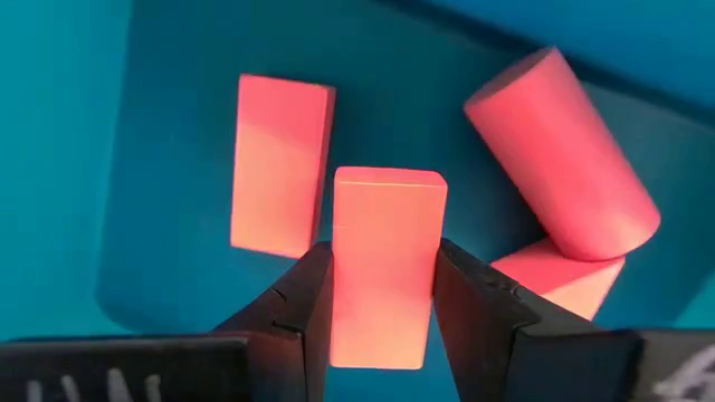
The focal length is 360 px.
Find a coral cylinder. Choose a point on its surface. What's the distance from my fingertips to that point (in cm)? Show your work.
Where the fingertips would meet: at (391, 260), depth: about 10.9 cm
Coral cylinder: at (559, 153), depth: about 11.1 cm
Ahead = object depth - fingertip depth = 11.1 - 10.9 = 0.2 cm
Right of the fingertips: about 5.2 cm
Down from the fingertips: about -3.2 cm
Distance = sqrt(ahead^2 + right^2 + down^2) = sqrt(0.2^2 + 5.2^2 + (-3.2)^2) = 6.1 cm
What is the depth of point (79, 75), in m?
0.126
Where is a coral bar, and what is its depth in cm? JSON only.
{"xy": [384, 262], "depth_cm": 9.4}
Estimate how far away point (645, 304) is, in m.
0.146
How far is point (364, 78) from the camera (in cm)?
13.6
